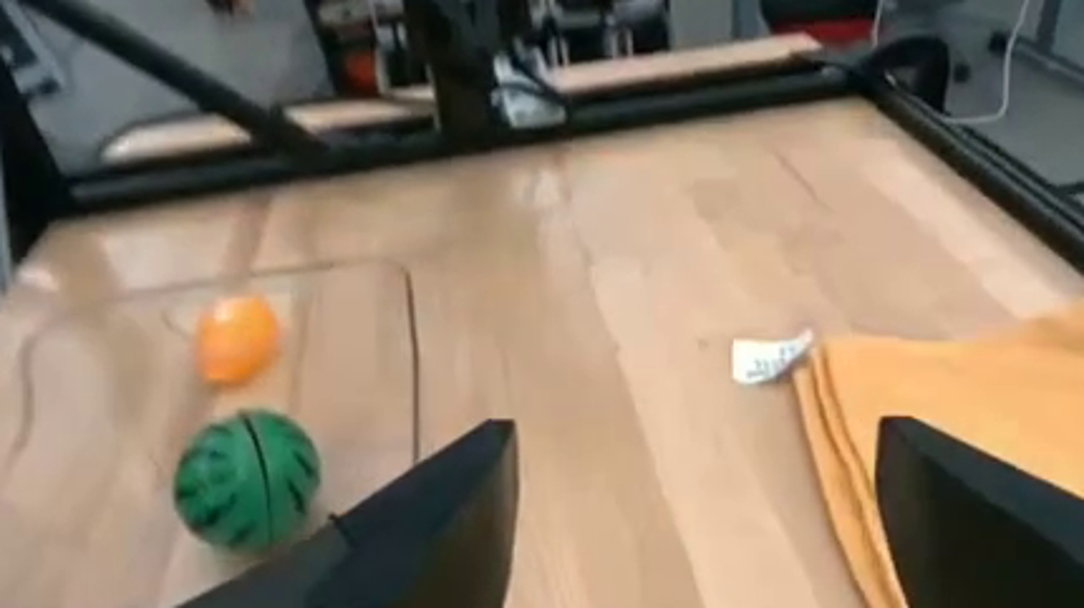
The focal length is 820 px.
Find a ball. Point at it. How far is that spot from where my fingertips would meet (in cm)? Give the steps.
Where the fingertips would meet: pixel (696, 452), depth ~ 10.9 cm
Ball: pixel (250, 462), depth ~ 35.5 cm
Forward = object depth - fingertip depth = 35.5 - 10.9 = 24.6 cm
Right of the fingertips ~ -17.0 cm
Down from the fingertips ~ 4.7 cm
Distance = sqrt(forward**2 + right**2 + down**2) = sqrt(24.6**2 + (-17.0)**2 + 4.7**2) = 30.3 cm
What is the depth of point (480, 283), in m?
0.56
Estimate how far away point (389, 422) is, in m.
0.45
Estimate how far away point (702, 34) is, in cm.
305.6
